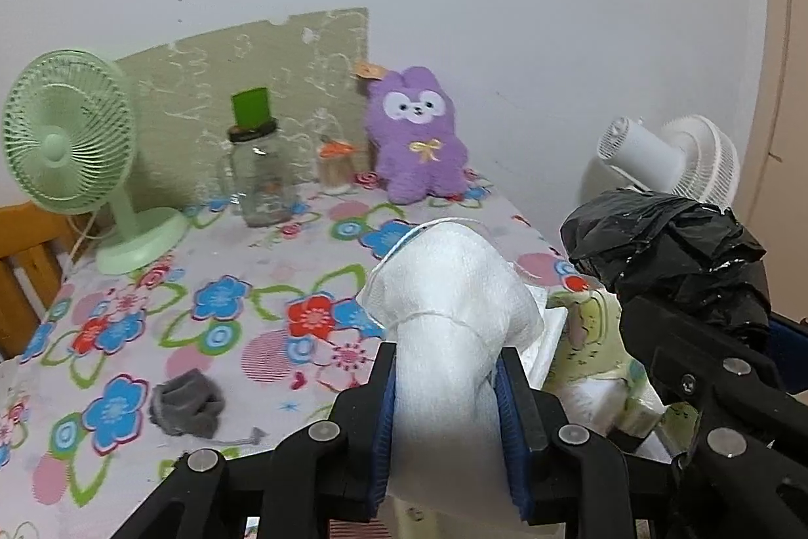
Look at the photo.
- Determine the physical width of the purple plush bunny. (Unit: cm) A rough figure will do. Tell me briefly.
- Just about 13 cm.
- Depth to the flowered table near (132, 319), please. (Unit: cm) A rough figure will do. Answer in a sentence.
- The camera is 37 cm from the flowered table.
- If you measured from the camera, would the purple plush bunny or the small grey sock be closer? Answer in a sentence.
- The small grey sock is the nearer one.
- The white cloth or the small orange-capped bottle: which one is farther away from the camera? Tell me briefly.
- The small orange-capped bottle, I'd say.
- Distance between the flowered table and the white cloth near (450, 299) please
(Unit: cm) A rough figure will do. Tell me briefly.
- ~46 cm
